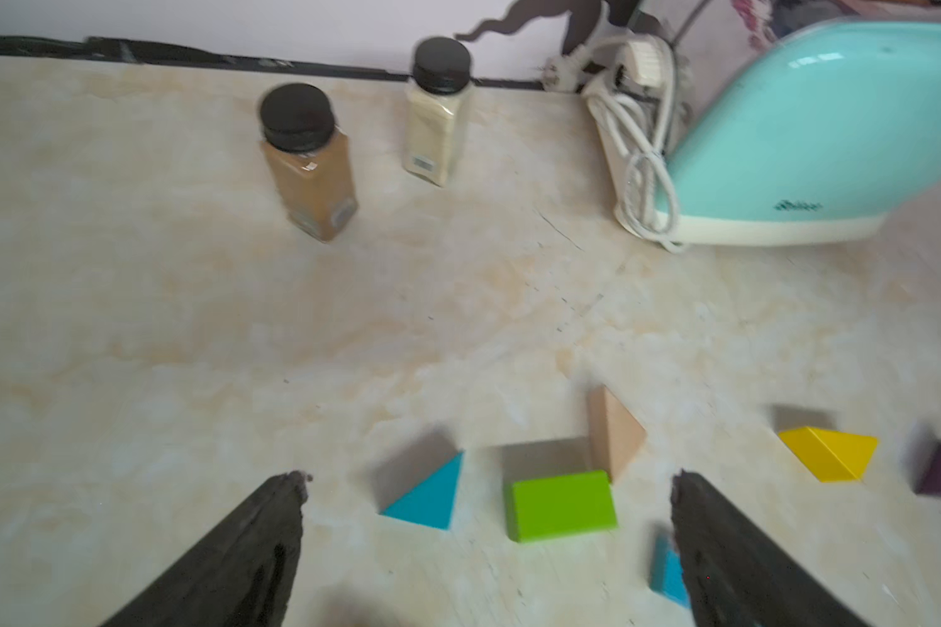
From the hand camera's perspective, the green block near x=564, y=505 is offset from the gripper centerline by 0.14 m down.
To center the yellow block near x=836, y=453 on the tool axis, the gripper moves 0.24 m right and 0.15 m down.
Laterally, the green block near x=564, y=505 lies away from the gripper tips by 0.05 m right.
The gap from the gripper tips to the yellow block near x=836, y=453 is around 0.32 m.
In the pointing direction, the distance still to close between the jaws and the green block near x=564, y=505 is 0.09 m.
